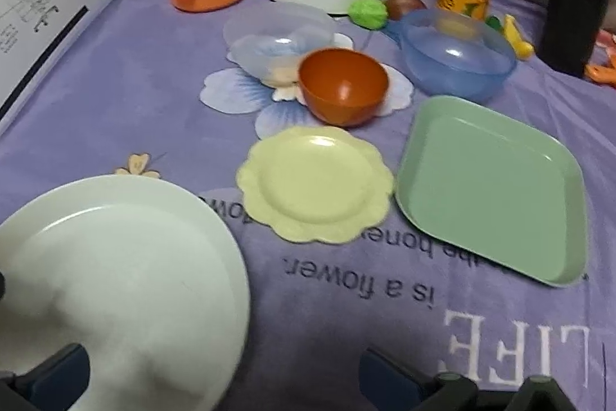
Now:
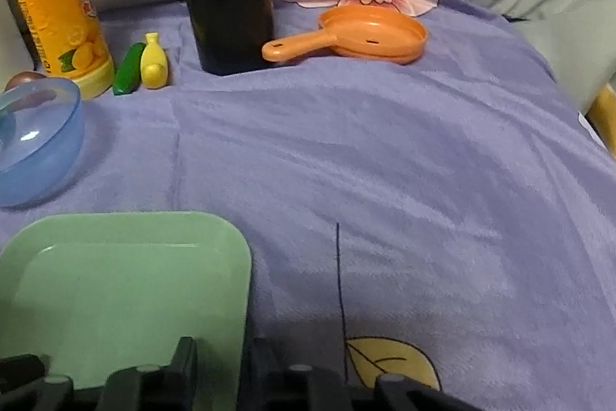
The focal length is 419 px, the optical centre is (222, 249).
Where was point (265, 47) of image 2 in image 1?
[588, 66]
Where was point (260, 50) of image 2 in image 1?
[584, 67]
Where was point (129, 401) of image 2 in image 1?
on the gripper
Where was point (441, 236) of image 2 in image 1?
out of view
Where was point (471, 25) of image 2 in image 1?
out of view
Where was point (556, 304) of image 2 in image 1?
out of view
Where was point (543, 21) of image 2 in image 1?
out of view
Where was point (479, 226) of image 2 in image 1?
out of view
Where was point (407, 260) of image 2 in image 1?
out of view
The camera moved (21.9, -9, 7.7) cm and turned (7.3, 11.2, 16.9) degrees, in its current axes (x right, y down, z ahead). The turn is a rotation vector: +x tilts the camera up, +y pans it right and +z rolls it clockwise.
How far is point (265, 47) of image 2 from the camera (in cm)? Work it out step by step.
Match in image 1: (588, 66)
Lens distortion: too large to triangulate
Depth by eye: about 28.3 cm
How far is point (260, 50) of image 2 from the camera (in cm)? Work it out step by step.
Match in image 1: (584, 67)
Lens distortion: too large to triangulate
Depth by eye: about 28.8 cm
